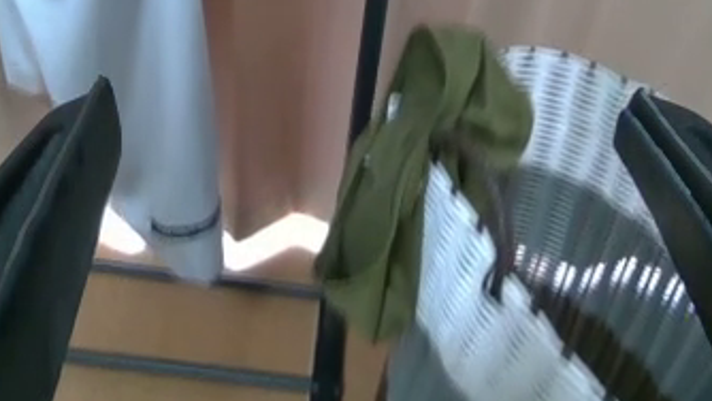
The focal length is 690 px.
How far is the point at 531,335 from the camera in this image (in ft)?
1.544

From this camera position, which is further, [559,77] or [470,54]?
[559,77]

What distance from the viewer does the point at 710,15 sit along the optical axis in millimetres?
861

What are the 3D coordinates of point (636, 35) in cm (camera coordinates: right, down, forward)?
(35.6, -21.0, 87.6)

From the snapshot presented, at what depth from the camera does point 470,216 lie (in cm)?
50.7

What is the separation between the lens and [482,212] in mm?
502

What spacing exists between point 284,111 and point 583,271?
42.8 cm

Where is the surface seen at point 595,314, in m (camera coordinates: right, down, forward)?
(0.279, 0.132, 0.831)

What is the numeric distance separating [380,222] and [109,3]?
0.275 meters

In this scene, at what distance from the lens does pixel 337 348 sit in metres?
0.948

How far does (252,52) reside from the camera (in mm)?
850

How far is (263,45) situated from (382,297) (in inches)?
15.92

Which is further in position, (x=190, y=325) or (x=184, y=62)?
(x=190, y=325)

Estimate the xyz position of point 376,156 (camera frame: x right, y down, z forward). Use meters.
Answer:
(0.016, -0.036, 0.561)

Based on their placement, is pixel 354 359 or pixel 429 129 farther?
pixel 354 359

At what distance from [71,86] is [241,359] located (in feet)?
1.577

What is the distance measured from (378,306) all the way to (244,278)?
1.510 ft

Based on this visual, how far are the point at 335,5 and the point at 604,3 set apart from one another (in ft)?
1.080

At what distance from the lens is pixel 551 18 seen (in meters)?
0.844

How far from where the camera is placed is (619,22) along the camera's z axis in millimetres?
862

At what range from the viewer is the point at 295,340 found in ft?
3.168
